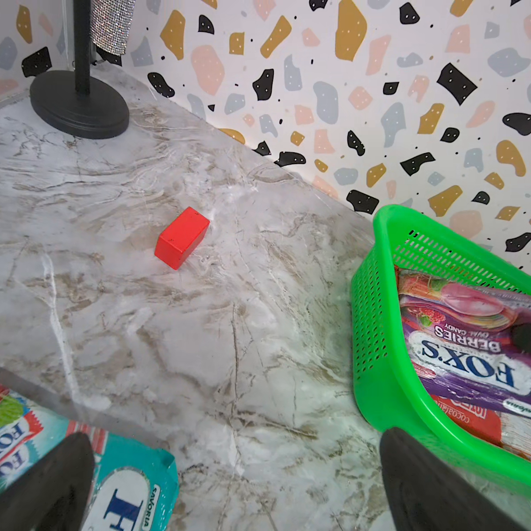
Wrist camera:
Work out where to send the fingers, relative to themselves, to reach the black round stand at (77, 104). Answer in a sentence. 0.187 m left, 0.099 m up and 0.338 m forward to get there.
Which way must you shift to be aligned with the green basket at (416, 244): left or right? Answer in a sentence. It's right for the green basket at (416, 244).
How far is the green basket at (416, 244) beyond where the jaws currently end, along the gripper axis? Answer in a sentence. I'd say 0.285 m.
